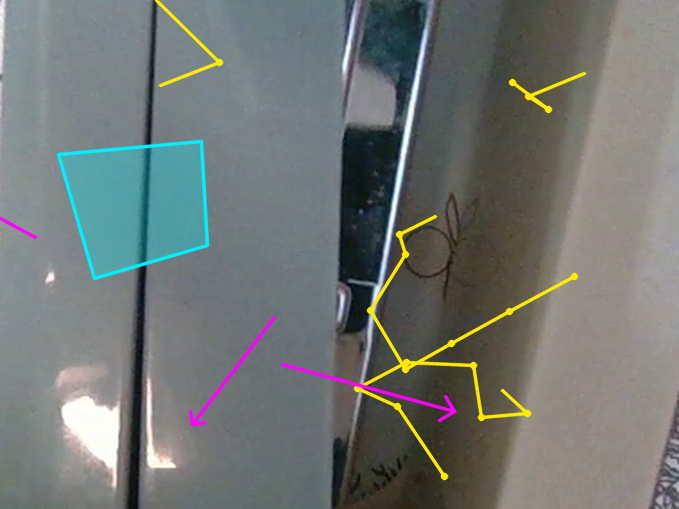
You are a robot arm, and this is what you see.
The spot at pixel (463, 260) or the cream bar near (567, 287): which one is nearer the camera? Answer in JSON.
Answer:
{"result": "cream bar near (567, 287)"}
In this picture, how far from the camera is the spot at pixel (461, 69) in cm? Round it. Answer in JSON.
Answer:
{"result_cm": 9}
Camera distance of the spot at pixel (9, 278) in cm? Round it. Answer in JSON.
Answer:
{"result_cm": 6}
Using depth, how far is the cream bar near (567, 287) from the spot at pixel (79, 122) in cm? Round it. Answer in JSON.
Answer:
{"result_cm": 4}
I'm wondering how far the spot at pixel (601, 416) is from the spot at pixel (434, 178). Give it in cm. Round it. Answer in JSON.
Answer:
{"result_cm": 4}
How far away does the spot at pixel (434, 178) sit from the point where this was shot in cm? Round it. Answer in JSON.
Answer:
{"result_cm": 9}
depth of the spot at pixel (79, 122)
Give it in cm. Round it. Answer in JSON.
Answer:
{"result_cm": 6}
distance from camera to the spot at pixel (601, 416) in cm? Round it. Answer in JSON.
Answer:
{"result_cm": 6}
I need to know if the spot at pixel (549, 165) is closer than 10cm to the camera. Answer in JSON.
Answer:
{"result": true}
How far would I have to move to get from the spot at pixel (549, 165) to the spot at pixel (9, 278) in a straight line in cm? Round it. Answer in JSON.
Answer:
{"result_cm": 5}
